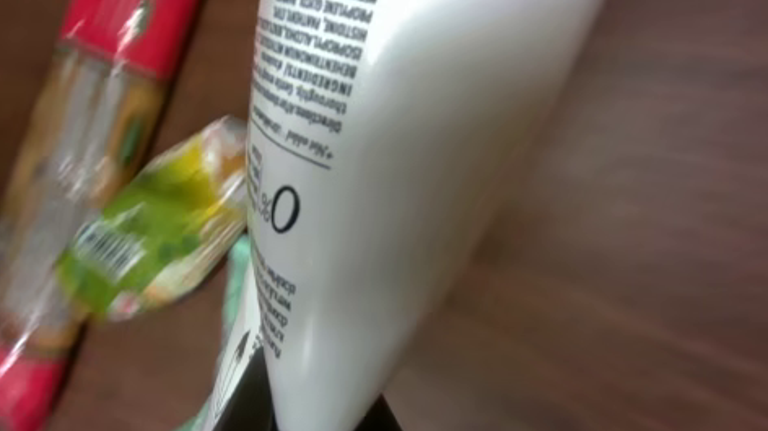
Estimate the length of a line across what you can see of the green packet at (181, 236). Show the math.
Physical size ≈ 6.3 cm
Edge pixels: (130, 183), (212, 267)
Size in the image = √((212 − 130)² + (267 − 183)²) = 117 px
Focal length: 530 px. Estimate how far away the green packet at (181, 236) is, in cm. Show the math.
Depth = focal length × physical size / size in the image = 530 × 6.3 / 117 = 28.5 cm
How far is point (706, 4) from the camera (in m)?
0.224
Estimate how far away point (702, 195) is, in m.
0.221
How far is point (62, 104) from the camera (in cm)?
31.2
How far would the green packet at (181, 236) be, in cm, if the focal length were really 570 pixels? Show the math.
Depth = focal length × physical size / size in the image = 570 × 6.3 / 117 = 30.7 cm
